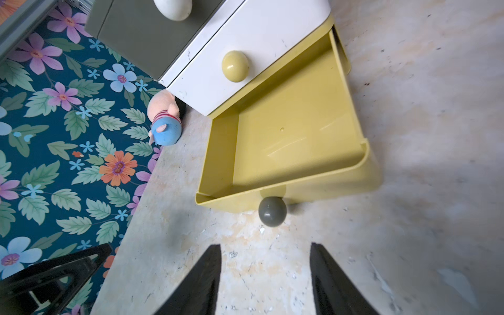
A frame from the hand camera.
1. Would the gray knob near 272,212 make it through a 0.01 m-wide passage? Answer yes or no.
No.
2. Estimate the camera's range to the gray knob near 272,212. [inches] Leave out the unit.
7
